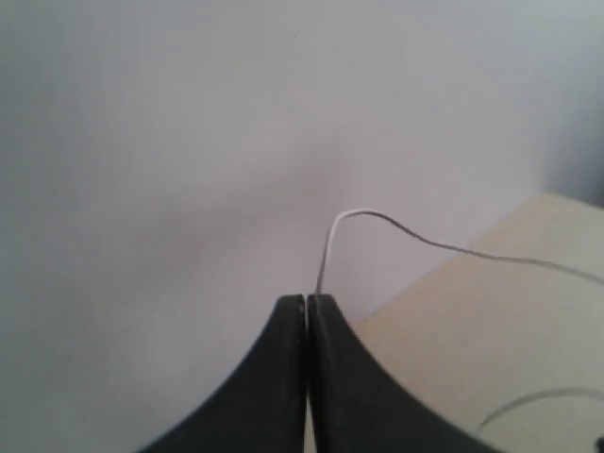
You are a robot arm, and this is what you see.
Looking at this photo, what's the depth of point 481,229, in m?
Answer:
1.005 metres
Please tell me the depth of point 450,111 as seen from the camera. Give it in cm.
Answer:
80.6 centimetres
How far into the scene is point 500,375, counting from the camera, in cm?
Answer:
72.7 centimetres
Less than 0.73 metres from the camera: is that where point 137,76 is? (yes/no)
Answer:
Yes
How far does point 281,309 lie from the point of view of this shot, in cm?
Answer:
10.4 centimetres
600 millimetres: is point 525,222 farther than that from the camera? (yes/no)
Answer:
Yes
